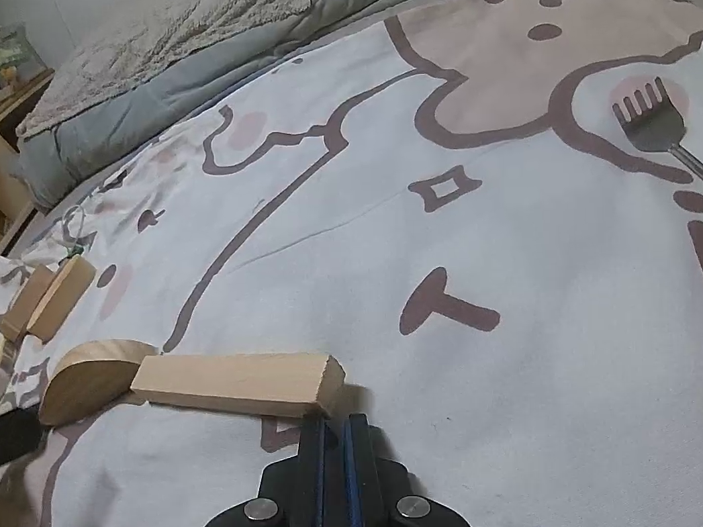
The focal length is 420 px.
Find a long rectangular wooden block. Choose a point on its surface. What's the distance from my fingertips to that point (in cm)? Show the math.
Where the fingertips would meet: pixel (337, 437), depth ≈ 12.9 cm
Long rectangular wooden block: pixel (287, 386), depth ≈ 12.2 cm
Forward = object depth − fingertip depth = 12.2 − 12.9 = -0.7 cm
Right of the fingertips ≈ -1.5 cm
Down from the fingertips ≈ -1.8 cm
Straight-line distance = √(forward² + right² + down²) = √((-0.7)² + (-1.5)² + (-1.8)²) = 2.4 cm
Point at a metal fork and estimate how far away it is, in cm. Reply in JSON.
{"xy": [649, 119], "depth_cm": 11.3}
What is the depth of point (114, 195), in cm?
38.3
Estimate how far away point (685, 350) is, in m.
0.075
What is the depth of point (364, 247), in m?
0.160
